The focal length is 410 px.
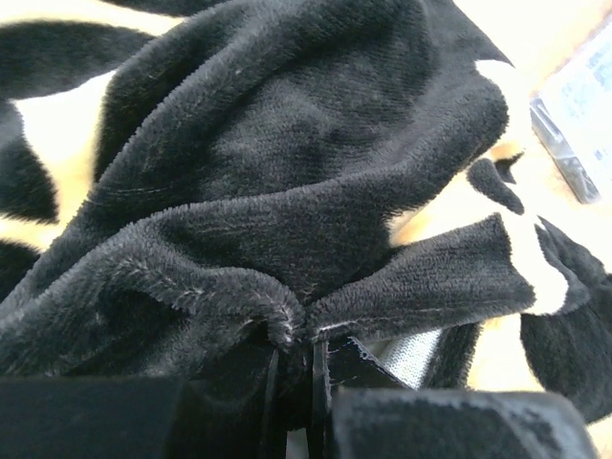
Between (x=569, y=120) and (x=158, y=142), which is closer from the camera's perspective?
(x=158, y=142)

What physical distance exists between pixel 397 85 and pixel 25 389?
137 mm

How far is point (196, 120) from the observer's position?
123mm

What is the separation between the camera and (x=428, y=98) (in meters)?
0.14

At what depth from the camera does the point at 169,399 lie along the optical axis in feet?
0.11

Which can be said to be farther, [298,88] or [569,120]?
[569,120]

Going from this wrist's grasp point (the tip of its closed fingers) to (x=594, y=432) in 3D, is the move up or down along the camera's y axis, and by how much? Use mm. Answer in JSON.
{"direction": "down", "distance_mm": 190}

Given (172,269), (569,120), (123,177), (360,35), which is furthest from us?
(569,120)

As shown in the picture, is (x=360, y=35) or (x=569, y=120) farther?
(x=569, y=120)

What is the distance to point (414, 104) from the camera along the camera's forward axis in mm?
141

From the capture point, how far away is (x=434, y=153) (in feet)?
0.41

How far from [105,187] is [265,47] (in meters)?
0.06

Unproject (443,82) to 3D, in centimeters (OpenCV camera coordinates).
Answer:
(5.0, -5.3, 14.5)

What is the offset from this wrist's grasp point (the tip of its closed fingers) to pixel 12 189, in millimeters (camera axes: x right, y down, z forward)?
(-135, -44, 47)

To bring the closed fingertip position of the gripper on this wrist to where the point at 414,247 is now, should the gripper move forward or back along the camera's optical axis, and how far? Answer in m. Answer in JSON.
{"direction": "back", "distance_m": 0.023}

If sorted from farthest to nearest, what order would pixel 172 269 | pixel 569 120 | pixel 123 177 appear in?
pixel 569 120 > pixel 123 177 > pixel 172 269

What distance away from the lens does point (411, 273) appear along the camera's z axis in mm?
119

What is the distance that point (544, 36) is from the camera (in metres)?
0.38

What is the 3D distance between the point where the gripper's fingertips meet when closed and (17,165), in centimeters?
15.0

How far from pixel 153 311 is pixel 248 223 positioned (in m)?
0.03

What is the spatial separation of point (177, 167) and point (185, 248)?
0.03m

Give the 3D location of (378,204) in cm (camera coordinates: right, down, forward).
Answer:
(2.0, -0.7, 11.3)

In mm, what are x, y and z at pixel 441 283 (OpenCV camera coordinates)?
(41, 16, 121)

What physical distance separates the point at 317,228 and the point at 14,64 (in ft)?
0.65

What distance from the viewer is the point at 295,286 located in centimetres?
10.7

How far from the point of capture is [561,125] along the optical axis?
352 millimetres

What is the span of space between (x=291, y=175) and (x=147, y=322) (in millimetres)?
58
